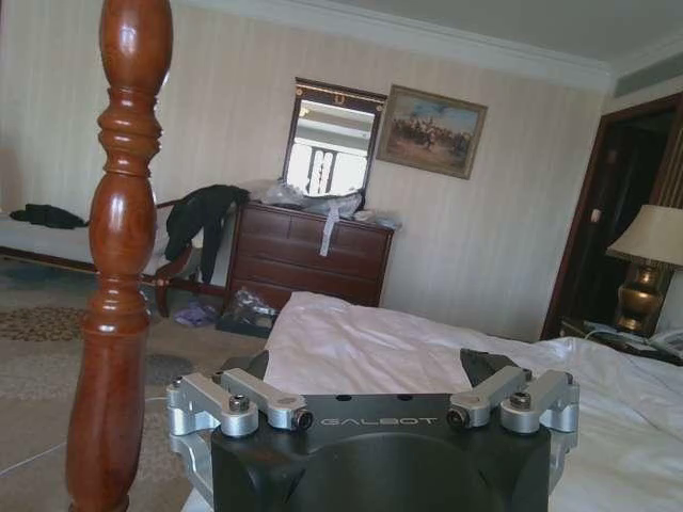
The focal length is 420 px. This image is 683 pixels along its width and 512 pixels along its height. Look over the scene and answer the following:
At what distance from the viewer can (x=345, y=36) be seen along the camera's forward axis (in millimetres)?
3393

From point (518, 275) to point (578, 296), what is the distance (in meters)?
0.53

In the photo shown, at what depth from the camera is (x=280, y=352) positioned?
3.610ft

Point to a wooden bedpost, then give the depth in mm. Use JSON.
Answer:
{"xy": [117, 267], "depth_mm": 550}

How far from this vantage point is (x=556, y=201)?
3.62 metres

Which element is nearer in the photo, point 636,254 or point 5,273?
point 636,254

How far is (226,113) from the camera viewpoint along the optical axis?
346.9cm

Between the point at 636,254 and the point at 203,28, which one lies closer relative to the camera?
the point at 636,254

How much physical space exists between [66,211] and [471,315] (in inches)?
140.95

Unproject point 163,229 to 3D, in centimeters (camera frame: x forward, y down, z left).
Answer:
(298.9, -22.5, 128.2)

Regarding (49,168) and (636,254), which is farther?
(49,168)

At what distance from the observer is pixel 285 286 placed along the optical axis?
10.419 ft

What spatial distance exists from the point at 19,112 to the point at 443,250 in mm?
3718

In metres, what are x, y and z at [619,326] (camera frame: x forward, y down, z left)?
(2.429, 0.382, -1.608)

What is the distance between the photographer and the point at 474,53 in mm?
3430

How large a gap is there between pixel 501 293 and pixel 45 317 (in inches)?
135.28

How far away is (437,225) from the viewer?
143.41 inches

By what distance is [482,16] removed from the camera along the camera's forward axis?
3064 millimetres
